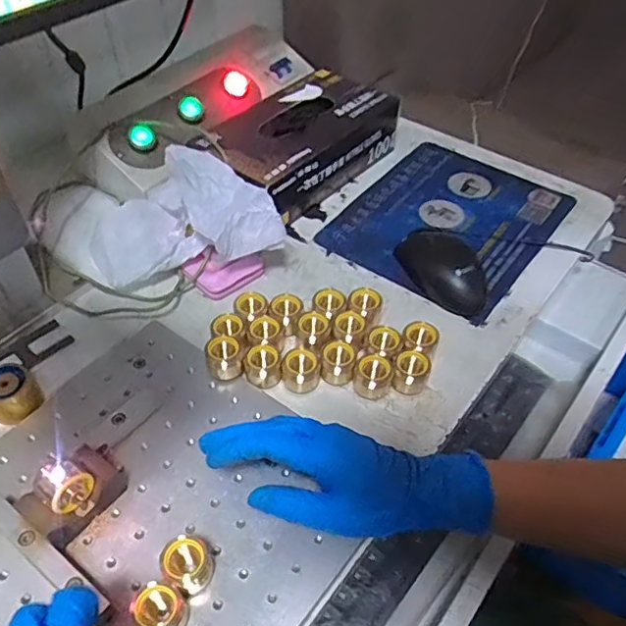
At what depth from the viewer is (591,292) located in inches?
24.94

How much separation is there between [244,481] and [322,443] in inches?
2.99

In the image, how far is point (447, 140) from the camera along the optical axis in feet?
2.396

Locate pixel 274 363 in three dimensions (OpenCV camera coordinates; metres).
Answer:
(-0.032, 0.043, 0.465)

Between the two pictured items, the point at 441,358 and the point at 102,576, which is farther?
the point at 441,358

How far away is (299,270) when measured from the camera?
0.572 meters

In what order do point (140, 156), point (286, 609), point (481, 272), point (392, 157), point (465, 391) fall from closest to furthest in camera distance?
point (286, 609)
point (465, 391)
point (481, 272)
point (140, 156)
point (392, 157)

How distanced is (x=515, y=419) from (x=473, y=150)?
13.31 inches

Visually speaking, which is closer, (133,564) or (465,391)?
(133,564)

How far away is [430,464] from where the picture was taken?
0.378 meters

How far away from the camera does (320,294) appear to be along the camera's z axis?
20.46 inches

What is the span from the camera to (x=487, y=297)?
0.541m

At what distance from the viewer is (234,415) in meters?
0.446

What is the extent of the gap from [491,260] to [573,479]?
27.0 cm

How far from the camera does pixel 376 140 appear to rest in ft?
2.194

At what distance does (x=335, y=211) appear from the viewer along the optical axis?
2.074ft

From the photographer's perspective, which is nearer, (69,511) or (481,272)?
(69,511)

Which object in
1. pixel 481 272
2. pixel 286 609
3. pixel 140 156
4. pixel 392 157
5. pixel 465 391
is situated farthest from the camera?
pixel 392 157

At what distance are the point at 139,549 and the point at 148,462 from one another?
0.219ft

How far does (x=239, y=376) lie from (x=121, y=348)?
0.366 feet

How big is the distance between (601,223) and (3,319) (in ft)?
2.015

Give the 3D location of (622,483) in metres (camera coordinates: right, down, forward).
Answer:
(0.199, 0.110, 0.357)

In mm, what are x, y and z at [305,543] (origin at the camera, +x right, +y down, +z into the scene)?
(-5, 159, 376)
